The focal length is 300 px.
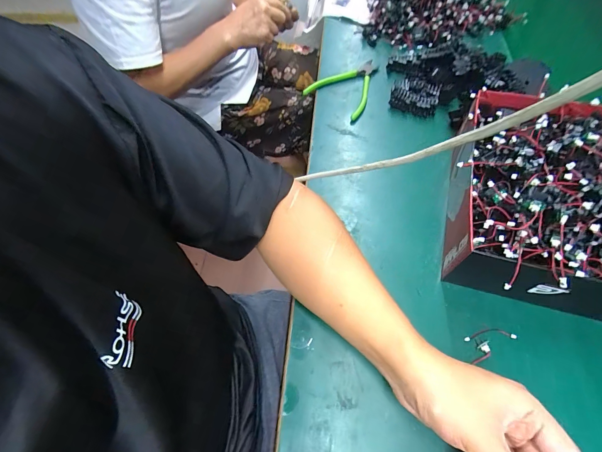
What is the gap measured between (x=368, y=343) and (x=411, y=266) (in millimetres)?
137

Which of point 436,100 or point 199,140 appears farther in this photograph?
point 436,100

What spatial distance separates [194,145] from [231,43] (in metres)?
0.385

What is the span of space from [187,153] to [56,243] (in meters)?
0.115

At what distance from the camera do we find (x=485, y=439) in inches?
8.62

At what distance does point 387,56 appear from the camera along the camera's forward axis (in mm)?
550

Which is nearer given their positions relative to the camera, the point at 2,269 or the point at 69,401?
the point at 2,269

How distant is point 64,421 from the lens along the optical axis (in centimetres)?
18.6

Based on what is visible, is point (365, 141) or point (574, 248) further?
point (365, 141)

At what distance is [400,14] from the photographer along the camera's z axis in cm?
55.0

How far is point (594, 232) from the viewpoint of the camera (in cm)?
26.2

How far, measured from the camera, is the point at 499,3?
53.5 cm

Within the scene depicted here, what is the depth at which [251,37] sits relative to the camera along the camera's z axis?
1.767 ft

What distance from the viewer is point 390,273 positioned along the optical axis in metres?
0.383

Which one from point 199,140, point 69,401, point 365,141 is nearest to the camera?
point 69,401

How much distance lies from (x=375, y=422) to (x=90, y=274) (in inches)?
11.30

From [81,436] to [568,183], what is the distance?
0.430m

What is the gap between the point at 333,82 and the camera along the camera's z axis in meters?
0.538

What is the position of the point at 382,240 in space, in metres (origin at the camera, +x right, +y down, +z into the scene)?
(0.108, 0.019, 0.401)

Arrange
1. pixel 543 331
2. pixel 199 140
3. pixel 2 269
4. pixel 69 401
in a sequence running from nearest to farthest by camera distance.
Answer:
pixel 2 269 → pixel 69 401 → pixel 199 140 → pixel 543 331

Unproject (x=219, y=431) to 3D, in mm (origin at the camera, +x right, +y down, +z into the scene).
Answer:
(-94, 237, 349)

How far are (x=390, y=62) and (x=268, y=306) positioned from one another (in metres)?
0.488

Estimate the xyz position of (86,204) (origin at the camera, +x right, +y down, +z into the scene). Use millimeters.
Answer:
(-142, -14, 200)
